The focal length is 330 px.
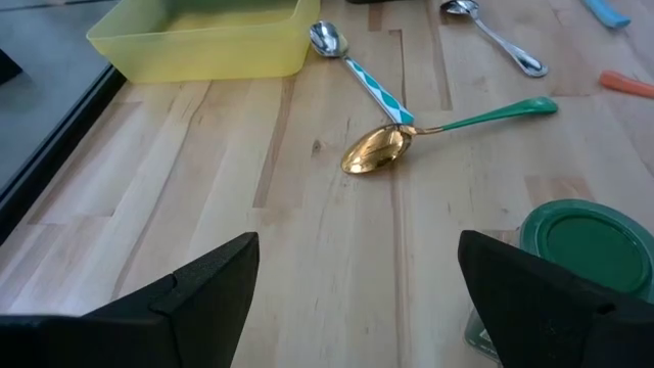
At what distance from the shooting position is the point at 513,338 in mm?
80

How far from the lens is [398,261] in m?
0.232

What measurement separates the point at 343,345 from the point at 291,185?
0.136 meters

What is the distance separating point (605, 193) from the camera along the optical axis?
0.239 metres

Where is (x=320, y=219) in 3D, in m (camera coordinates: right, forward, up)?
(-0.008, 0.263, -0.025)

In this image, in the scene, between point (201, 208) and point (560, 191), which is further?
point (201, 208)

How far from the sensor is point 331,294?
22.5 cm

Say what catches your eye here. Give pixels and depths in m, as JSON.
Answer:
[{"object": "green-lidded jar", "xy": [587, 245], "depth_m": 0.115}]

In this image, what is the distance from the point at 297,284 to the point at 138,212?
16.8 centimetres

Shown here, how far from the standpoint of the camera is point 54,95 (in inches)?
83.01

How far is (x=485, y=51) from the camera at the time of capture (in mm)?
358

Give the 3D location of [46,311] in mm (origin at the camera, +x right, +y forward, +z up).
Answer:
(-215, 249, -94)

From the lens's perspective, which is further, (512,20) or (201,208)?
(512,20)

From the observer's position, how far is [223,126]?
348 mm

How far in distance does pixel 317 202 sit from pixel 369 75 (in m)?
0.157

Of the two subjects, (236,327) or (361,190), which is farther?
(361,190)

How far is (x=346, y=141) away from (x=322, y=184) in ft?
0.173

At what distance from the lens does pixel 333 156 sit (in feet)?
0.983
